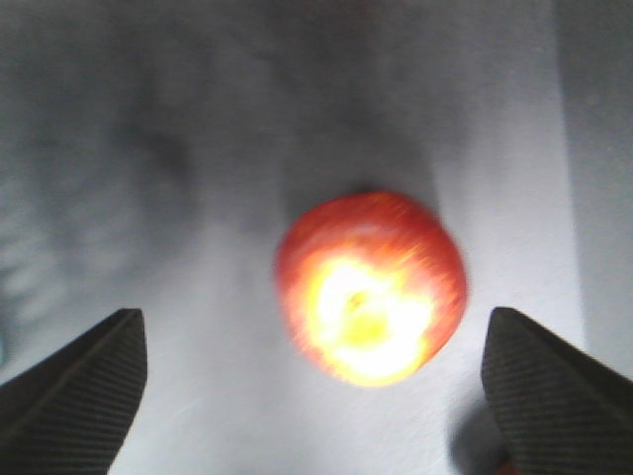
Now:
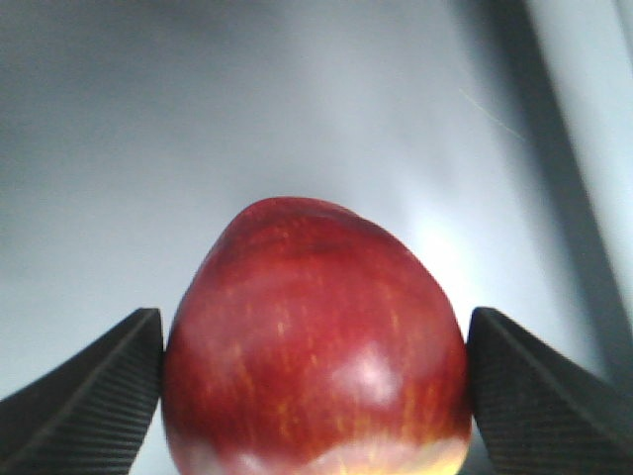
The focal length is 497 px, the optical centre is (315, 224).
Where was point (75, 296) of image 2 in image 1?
[166, 375]
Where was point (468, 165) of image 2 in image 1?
[602, 335]
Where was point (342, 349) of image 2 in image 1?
moved
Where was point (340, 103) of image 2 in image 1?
[477, 243]
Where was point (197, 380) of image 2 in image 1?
moved
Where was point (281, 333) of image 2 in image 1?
moved
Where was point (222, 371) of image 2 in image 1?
moved
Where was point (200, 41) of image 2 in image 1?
[343, 155]
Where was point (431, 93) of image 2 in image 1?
[577, 254]
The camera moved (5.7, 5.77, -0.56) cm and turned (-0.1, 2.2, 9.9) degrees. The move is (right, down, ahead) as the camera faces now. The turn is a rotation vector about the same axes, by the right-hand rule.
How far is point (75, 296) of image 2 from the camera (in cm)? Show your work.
Same point in image 1: (166, 375)
Lens distortion: small
Without the rotation = (166, 375) rotated by (0.1, -2.2, -9.9) degrees = (174, 401)
Parallax in y = 401 - 296 = 105 px
Pixels from centre = 401 - 224 = 177 px
Depth = (focal length × move down - pixels from centre × move ahead) / parallax = (497 × 5.77 - 177 × (-0.56)) / 105 = (2867.69 - (-99.12)) / 105 = 2966.81 / 105 = 28.3 cm
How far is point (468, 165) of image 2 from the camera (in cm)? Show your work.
Same point in image 1: (602, 335)
Lens distortion: small
Without the rotation = (602, 335) rotated by (0.1, -2.2, -9.9) degrees = (591, 283)
Parallax in x = 591 - 468 = 123 px
Pixels from centre = 591 - 315 = 276 px
Depth = (focal length × move right - pixels from centre × move ahead) / parallax = (497 × 5.7 - 276 × (-0.56)) / 123 = (2832.9 - (-154.56)) / 123 = 2987.46 / 123 = 24.3 cm
